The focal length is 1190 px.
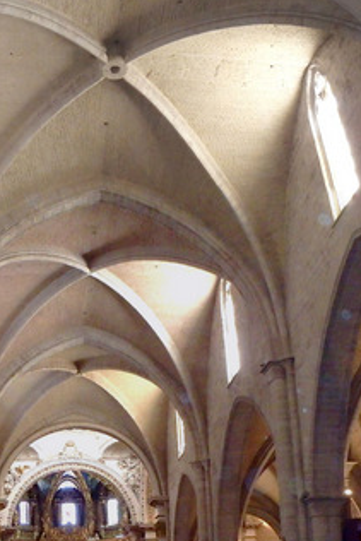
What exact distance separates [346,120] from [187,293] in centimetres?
1295

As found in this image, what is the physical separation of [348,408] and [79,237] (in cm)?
862

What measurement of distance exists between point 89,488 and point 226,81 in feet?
131

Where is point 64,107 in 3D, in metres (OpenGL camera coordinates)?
(-2.13, 2.99, -21.57)

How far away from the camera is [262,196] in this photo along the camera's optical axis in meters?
23.9

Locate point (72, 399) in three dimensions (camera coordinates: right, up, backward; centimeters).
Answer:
(-409, -488, -4523)

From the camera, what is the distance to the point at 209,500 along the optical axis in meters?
33.1

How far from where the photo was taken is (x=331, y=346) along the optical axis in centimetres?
2166

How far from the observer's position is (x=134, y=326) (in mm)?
34418

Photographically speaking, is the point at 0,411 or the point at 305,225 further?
the point at 0,411

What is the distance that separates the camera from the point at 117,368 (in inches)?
1523

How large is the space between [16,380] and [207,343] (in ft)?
33.8

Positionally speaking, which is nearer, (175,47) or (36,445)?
(175,47)

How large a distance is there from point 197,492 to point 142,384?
8.94 metres

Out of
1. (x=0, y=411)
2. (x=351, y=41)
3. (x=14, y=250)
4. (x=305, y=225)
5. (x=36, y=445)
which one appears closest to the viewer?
(x=351, y=41)

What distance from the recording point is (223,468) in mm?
31924

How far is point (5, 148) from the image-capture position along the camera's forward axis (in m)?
21.9

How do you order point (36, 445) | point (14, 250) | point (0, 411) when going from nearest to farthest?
1. point (14, 250)
2. point (0, 411)
3. point (36, 445)

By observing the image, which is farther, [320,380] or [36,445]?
[36,445]

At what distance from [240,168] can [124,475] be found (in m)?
35.1

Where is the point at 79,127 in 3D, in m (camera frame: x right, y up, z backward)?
(-2.01, 2.85, -23.50)

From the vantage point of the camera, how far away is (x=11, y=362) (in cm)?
3526

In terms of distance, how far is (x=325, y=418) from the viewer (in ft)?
74.8
